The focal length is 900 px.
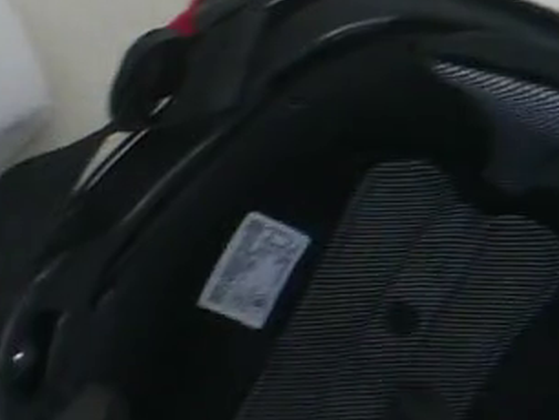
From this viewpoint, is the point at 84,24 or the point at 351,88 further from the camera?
the point at 84,24

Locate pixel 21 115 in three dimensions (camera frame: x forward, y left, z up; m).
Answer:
(0.315, 0.091, 0.033)

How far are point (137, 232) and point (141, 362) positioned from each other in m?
0.071

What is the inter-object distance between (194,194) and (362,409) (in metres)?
0.113

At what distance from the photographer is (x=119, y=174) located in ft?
0.804

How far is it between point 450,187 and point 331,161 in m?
0.043

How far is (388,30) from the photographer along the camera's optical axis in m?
0.242

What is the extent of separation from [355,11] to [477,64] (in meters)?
0.037

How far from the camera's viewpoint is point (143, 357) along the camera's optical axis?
306 millimetres

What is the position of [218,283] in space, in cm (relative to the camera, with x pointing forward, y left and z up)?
(31.7, 2.2, -2.6)

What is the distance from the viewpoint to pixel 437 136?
0.286m

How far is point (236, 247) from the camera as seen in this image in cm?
31.5

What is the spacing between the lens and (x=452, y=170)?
12.00 inches

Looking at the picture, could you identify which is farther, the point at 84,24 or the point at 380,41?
the point at 84,24

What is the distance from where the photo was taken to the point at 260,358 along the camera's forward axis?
32.6 cm

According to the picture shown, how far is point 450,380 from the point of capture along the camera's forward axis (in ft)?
1.056

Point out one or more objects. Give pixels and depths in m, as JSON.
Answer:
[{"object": "white label", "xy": [256, 269], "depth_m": 0.322}, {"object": "helmet", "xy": [558, 285], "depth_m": 0.305}]
